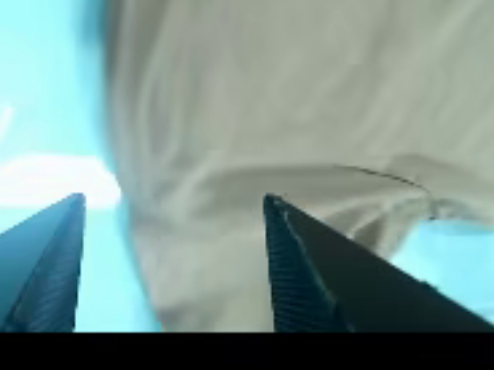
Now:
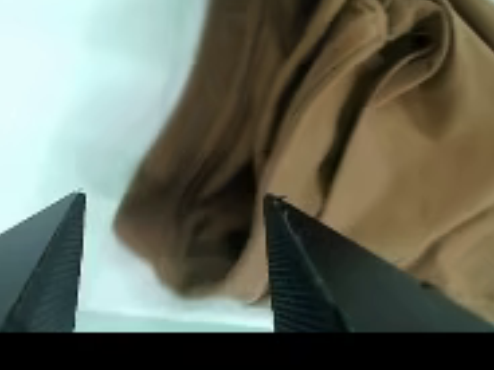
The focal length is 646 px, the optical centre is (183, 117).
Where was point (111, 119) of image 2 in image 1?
out of view
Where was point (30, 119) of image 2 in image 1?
out of view
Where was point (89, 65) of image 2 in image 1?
out of view
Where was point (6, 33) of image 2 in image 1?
out of view
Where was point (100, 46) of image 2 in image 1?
out of view
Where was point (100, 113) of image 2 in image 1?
out of view
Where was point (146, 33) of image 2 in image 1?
out of view
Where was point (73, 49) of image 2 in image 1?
out of view
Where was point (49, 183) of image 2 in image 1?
out of view
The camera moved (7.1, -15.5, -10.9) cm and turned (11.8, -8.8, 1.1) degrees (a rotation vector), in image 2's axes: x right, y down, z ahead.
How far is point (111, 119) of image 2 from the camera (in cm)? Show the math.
In image 1: out of view, so can't triangulate
Estimated depth: about 26.1 cm
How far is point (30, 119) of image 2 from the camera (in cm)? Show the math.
In image 1: out of view, so can't triangulate
Estimated depth: about 24.7 cm
